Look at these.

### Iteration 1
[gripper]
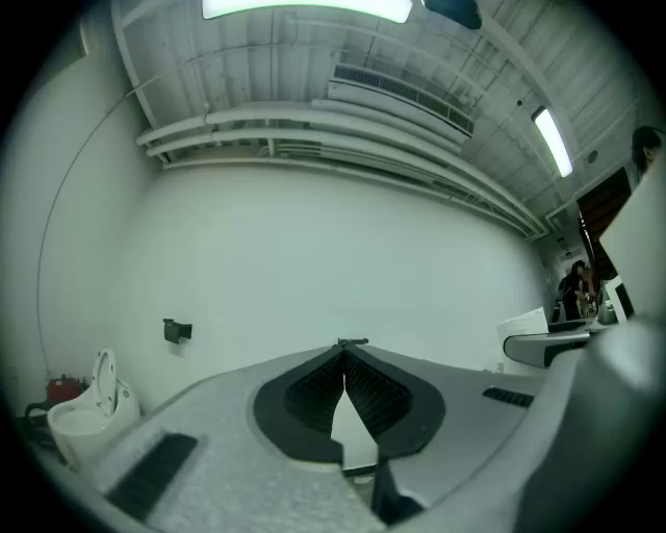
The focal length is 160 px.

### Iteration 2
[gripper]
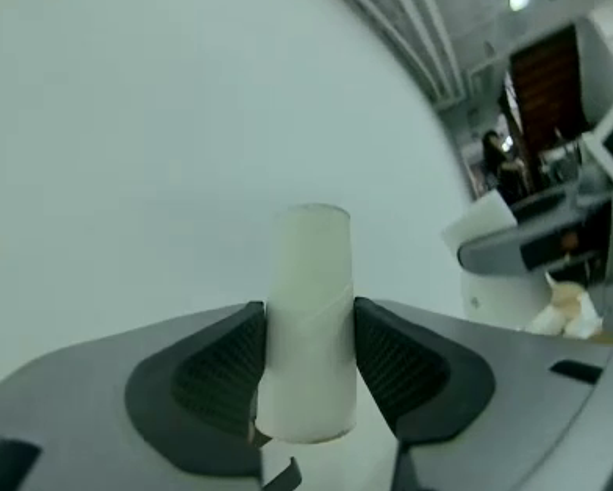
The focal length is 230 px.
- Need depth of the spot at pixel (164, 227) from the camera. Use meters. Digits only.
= 0.173
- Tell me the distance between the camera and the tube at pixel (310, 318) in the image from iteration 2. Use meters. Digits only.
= 0.113
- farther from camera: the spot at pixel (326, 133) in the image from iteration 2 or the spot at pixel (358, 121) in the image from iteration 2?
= spot at pixel (358, 121) in the image from iteration 2
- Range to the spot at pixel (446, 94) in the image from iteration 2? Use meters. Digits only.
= 2.404
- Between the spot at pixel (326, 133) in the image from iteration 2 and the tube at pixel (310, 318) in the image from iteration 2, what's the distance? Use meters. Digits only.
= 0.347
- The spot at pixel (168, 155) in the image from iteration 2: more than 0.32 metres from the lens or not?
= Nope.
